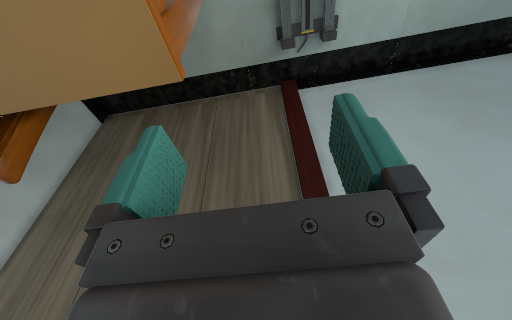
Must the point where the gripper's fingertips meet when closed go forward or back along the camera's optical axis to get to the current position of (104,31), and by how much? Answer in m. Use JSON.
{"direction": "forward", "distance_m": 0.242}

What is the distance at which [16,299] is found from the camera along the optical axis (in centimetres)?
71.8

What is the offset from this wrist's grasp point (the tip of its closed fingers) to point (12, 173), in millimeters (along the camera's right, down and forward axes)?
(-504, 43, 319)

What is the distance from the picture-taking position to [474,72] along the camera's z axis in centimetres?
106.4

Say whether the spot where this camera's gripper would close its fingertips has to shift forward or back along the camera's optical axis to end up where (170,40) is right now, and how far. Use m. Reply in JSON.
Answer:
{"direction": "forward", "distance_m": 0.278}

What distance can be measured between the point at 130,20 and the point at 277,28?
867mm

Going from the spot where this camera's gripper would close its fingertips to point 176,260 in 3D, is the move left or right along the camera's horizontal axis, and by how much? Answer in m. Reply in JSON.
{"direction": "left", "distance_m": 0.019}

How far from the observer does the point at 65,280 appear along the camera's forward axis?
732 millimetres

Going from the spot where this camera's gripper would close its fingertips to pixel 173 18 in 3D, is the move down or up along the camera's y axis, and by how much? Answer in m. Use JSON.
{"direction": "up", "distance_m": 0.296}

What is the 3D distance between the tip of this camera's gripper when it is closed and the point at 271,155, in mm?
812

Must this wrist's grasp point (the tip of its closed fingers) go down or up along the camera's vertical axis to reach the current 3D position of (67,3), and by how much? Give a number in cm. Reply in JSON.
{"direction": "up", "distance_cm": 23.3}

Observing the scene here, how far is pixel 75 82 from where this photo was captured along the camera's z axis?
43.9cm

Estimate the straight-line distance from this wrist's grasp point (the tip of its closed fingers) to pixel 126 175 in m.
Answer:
0.068

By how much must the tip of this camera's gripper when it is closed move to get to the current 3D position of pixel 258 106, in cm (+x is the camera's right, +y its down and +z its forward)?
(1.7, -28.1, 106.3)

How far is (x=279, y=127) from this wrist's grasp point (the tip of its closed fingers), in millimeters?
938

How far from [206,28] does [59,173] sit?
1018mm

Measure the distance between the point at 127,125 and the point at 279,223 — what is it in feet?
4.858

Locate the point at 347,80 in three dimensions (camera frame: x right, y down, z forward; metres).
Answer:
(0.507, -0.441, 1.195)

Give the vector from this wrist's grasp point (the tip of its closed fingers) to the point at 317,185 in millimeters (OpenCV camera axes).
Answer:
(224, 106, 641)

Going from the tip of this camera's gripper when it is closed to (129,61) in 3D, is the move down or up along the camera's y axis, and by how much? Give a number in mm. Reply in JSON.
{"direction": "up", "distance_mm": 173}
